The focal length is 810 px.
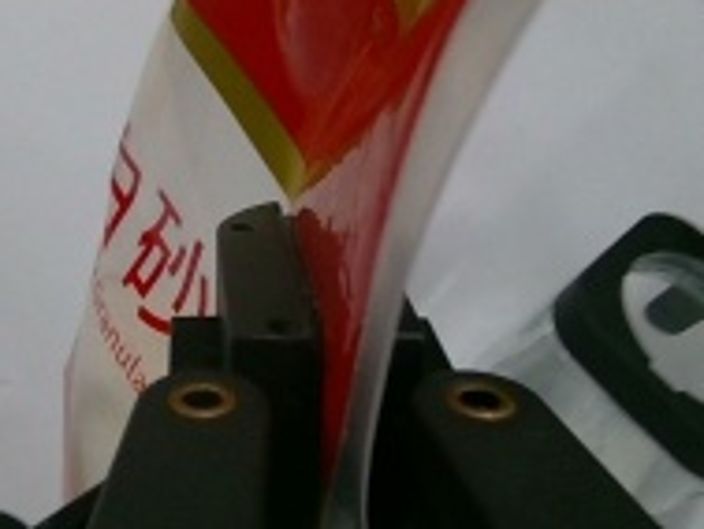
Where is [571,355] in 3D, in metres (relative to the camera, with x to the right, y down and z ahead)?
(0.066, 0.028, 0.265)

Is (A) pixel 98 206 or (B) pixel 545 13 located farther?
(B) pixel 545 13

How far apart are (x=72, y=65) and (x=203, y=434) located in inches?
12.02

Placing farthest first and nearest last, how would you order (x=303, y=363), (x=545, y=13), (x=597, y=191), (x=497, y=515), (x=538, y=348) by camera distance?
(x=545, y=13) → (x=597, y=191) → (x=538, y=348) → (x=303, y=363) → (x=497, y=515)

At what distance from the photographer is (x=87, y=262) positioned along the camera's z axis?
28.9 centimetres

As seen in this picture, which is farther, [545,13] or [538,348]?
[545,13]

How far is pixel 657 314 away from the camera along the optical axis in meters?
0.28

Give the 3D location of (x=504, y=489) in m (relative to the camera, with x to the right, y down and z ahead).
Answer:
(0.011, 0.017, 0.065)

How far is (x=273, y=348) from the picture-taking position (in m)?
0.08

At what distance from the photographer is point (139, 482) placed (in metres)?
0.06

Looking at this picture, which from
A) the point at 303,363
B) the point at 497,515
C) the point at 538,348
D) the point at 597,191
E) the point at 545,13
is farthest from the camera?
the point at 545,13

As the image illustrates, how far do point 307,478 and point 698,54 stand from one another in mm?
511

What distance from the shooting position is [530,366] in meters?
0.29

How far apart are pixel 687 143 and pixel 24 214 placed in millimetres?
353

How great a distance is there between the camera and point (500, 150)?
1.350 feet

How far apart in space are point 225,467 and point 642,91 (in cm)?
46.5

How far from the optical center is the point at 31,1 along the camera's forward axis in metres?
0.35

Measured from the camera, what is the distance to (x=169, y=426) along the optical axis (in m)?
0.07

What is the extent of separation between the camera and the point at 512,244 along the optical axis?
1.250 ft

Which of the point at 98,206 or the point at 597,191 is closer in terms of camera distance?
the point at 98,206

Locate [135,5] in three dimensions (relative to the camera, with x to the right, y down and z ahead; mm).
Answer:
(-102, -123, 372)

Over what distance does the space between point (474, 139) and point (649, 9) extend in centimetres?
20.1

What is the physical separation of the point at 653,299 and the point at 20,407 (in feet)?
0.68
